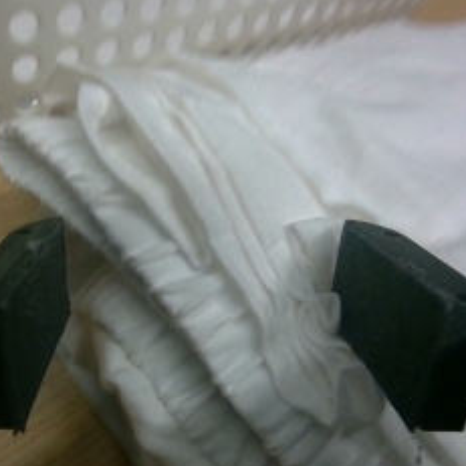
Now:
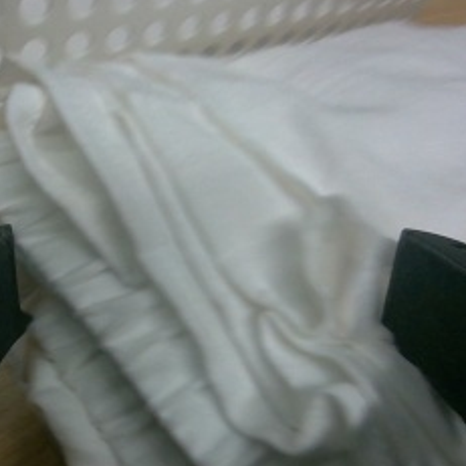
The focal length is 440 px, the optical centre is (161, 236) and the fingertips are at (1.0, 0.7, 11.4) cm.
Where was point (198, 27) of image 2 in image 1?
[215, 32]
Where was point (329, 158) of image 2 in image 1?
[353, 151]
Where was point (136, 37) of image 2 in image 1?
[158, 43]
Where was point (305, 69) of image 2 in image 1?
[323, 71]
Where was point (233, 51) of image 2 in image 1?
[245, 53]
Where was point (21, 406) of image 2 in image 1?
[70, 392]
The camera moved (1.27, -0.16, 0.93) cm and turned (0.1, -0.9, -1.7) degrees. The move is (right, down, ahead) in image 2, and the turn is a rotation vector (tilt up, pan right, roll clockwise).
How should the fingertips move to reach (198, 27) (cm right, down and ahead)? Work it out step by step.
In image 1: (215, 32)
Lens distortion: small
Without the rotation = (215, 32) rotated by (-0.1, 0.9, 1.7) degrees = (228, 34)
Parallax in x = 228 - 198 = 30 px
Pixels from centre = 228 - 161 = 67 px
Depth = (focal length × move right - pixels from centre × move ahead) / parallax = (440 × 1.27 - 67 × 0.93) / 30 = (558.8 - 62.31) / 30 = 496.49 / 30 = 16.5 cm
Right of the camera = (x - centre x) × depth / focal length = (198 - 161) × 16.5 / 440 = 1.4 cm
Down from the camera = (y - centre y) × depth / focal length = (27 - 236) × 16.5 / 440 = -7.8 cm
From the fingertips = (right, down, depth) - fingertips = (1.4, -7.8, 16.5) - (1.0, 0.7, 11.4) = (0.4, -8.5, 5.1) cm
Would closing now pinch that exact spot? no
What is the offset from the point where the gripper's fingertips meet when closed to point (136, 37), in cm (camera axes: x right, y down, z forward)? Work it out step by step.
In image 1: (158, 43)
Lens distortion: small
Without the rotation = (158, 43) rotated by (-0.1, 0.9, 1.7) degrees = (171, 44)
Parallax in x = 171 - 136 = 35 px
Pixels from centre = 171 - 161 = 10 px
Depth = (focal length × move right - pixels from centre × move ahead) / parallax = (440 × 1.27 - 10 × 0.93) / 35 = (558.8 - 9.3) / 35 = 549.5 / 35 = 15.7 cm
Right of the camera = (x - centre x) × depth / focal length = (136 - 161) × 15.7 / 440 = -0.9 cm
Down from the camera = (y - centre y) × depth / focal length = (37 - 236) × 15.7 / 440 = -7.1 cm
From the fingertips = (right, down, depth) - fingertips = (-0.9, -7.1, 15.7) - (1.0, 0.7, 11.4) = (-1.9, -7.8, 4.3) cm
Would closing now pinch that exact spot? no
